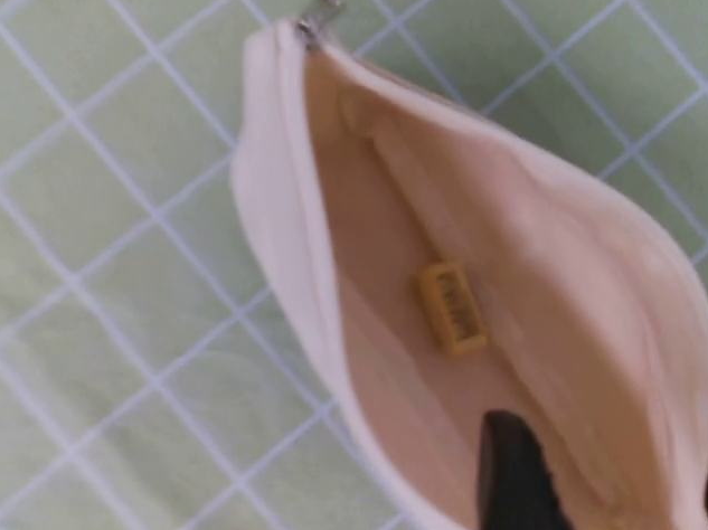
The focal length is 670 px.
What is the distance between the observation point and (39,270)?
0.27 m

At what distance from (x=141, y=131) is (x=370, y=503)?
0.17m

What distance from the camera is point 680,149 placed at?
0.29m

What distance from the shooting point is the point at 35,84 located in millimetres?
271

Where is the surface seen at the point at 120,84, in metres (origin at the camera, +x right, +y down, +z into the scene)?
(-0.094, -0.073, 0.273)

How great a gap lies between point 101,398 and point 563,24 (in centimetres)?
24.4

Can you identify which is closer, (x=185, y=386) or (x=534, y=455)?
(x=534, y=455)

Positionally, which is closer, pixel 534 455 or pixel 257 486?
pixel 534 455

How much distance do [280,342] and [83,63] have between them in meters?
0.14

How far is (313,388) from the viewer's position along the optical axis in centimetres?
27.0

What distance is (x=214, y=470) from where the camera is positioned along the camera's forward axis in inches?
10.45

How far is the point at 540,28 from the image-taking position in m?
0.29

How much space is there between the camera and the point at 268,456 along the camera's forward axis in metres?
0.27

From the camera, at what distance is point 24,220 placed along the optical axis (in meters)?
0.27

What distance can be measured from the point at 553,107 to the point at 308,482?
186 mm

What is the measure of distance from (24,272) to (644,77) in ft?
0.88

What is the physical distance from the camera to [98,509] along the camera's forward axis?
26.2 centimetres

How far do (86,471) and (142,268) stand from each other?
82mm

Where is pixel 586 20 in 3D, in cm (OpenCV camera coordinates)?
(9.8, -10.3, 29.0)

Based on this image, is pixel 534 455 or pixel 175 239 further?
pixel 175 239

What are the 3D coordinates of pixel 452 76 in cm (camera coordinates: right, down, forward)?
(4.1, -7.9, 28.3)
